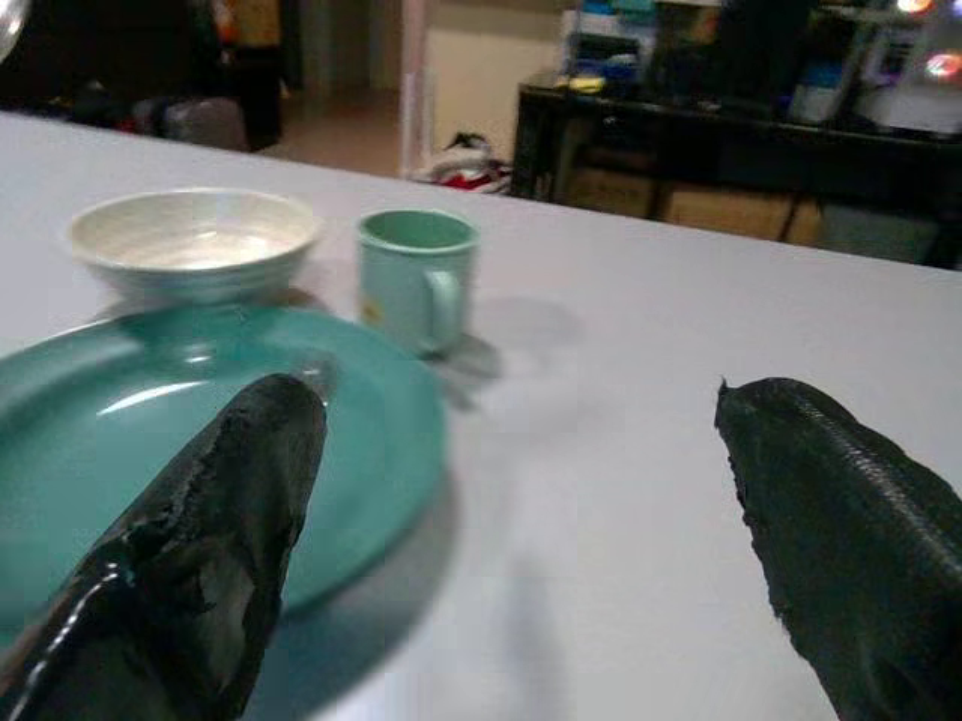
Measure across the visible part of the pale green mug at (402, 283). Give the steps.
Real size: about 7.0 cm
Edge pixels: (358, 283), (471, 283)
Apparent size = 471 - 358 = 113 px
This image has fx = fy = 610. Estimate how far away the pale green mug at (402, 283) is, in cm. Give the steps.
Depth = focal length * real size / apparent size = 610 * 7.0 / 113 = 37.8 cm
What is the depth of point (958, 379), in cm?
44.8
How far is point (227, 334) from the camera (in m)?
0.353
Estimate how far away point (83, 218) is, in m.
0.386
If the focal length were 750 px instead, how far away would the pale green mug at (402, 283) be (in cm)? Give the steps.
Depth = focal length * real size / apparent size = 750 * 7.0 / 113 = 46.5 cm
